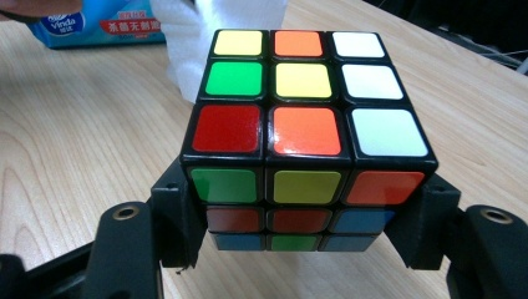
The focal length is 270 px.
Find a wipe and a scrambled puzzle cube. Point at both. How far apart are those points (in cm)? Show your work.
Wipe: at (193, 14), depth ≈ 16.8 cm
Scrambled puzzle cube: at (306, 156), depth ≈ 6.4 cm
Difference in the image plane ≈ 10.1 cm
Depth difference = 16.8 - 6.4 = 10.4 cm
Straight-line distance = sqrt(difference in the image plane^2 + depth difference^2) = sqrt(10.1^2 + 10.4^2) = 14.5 cm
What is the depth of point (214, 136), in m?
0.067
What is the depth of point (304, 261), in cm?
15.1
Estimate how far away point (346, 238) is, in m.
0.092
